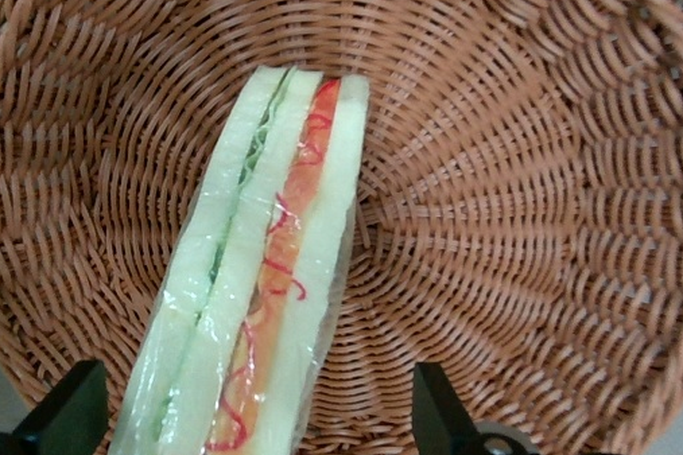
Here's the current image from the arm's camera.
With depth held fixed, what translation aligns the gripper with the basket at (539, 43)? Answer: right by 105 mm / up by 106 mm
Along the approach direction, how far must the gripper still advance to reach the basket at (539, 43)? Answer: around 57 mm
